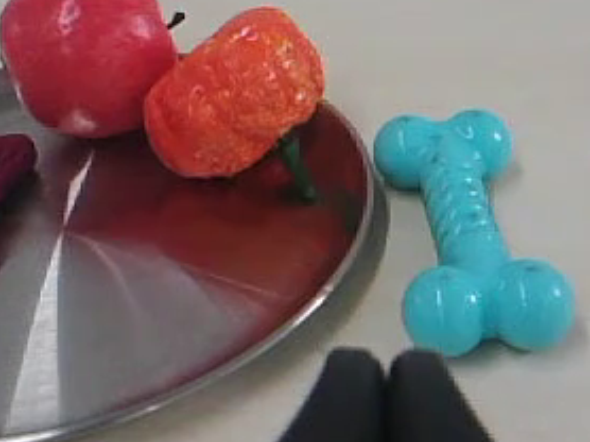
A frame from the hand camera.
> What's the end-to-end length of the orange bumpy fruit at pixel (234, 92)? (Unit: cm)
around 8.3 centimeters
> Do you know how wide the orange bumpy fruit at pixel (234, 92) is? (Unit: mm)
around 54 millimeters
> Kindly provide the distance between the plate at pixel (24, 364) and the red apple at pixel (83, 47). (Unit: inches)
around 5.8 inches
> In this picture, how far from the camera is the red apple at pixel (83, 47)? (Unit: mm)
around 461 millimeters
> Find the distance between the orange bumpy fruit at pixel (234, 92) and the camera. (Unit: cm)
around 43.7 centimeters
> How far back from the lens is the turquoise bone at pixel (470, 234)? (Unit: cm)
around 38.8 centimeters
